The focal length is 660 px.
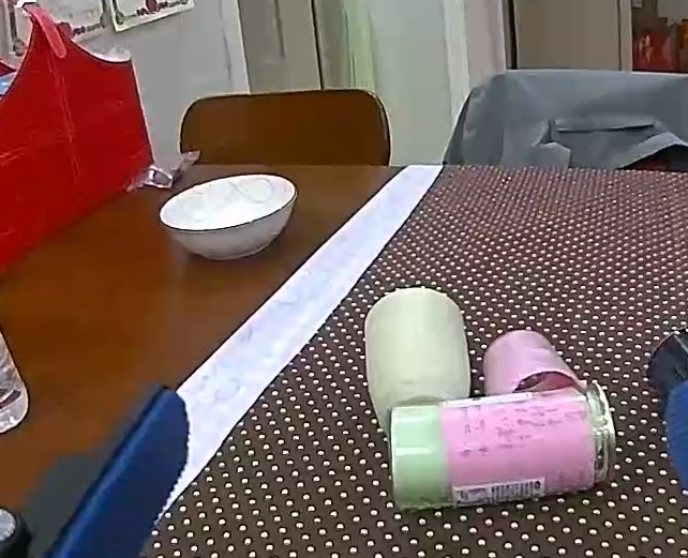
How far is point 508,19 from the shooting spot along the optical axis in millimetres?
3691

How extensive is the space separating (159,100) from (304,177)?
63.5 centimetres

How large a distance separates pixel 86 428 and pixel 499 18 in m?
3.44

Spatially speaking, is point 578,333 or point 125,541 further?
point 578,333

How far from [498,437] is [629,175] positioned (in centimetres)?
60.9

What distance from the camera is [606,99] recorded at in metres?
1.06

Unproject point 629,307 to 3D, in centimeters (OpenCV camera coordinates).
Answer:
(26.1, 3.0, 56.6)

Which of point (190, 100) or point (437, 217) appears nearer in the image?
point (437, 217)

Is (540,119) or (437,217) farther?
(540,119)

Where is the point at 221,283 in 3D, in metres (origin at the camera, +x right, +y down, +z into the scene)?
(-0.136, 0.006, 0.725)

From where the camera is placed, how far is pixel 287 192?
813mm

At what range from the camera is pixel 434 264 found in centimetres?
69.5

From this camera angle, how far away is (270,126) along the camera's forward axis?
1216 mm

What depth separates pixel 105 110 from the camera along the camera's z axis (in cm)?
99.6

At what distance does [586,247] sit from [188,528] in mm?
493

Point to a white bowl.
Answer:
(228, 212)

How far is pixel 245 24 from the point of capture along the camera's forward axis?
2.48 m

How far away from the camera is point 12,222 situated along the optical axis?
0.86 meters
